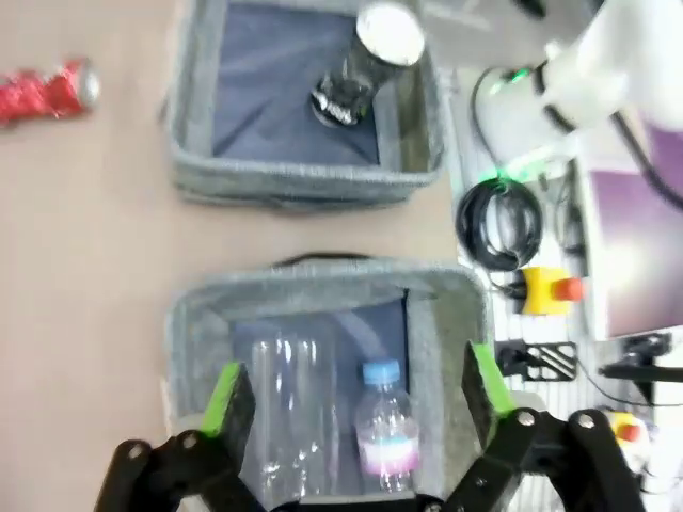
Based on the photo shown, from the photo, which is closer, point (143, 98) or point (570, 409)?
point (143, 98)

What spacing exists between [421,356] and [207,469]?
10.97 inches

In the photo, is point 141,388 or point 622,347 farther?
point 622,347

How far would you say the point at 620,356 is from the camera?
0.618m

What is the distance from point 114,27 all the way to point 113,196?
204 mm

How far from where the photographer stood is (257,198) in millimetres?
311

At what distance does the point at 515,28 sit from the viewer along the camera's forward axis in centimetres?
153.4

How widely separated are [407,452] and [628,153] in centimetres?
72.6

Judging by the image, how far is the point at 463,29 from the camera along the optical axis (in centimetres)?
141.2

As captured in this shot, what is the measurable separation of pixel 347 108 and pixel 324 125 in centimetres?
3.1

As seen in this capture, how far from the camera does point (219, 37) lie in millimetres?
339

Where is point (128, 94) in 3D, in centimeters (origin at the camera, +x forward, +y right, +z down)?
(31.6, -21.0, -16.5)

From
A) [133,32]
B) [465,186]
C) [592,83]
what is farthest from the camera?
[465,186]

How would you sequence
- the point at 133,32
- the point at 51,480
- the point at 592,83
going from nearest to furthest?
1. the point at 51,480
2. the point at 133,32
3. the point at 592,83

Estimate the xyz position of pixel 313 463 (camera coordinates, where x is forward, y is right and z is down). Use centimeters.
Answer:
(31.7, -2.6, 18.2)

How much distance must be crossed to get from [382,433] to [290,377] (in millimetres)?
93

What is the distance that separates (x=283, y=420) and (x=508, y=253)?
1.436 feet

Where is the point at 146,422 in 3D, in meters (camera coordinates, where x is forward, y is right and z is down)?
(0.286, -0.169, 0.139)

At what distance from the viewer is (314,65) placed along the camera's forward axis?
0.369 m

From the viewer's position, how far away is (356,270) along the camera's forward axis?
9.71 inches

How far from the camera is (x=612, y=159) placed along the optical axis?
0.612m

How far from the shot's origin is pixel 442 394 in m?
0.328

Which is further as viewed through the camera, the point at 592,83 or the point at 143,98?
the point at 592,83
